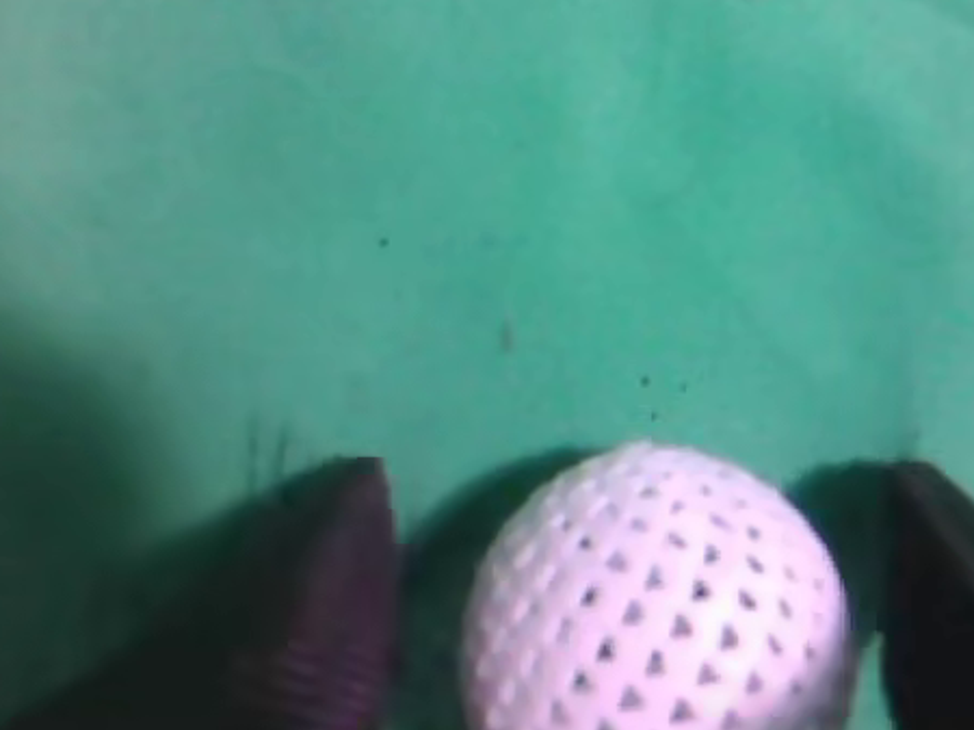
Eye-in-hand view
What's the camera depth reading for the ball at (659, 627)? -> It's roughly 10 centimeters from the lens.
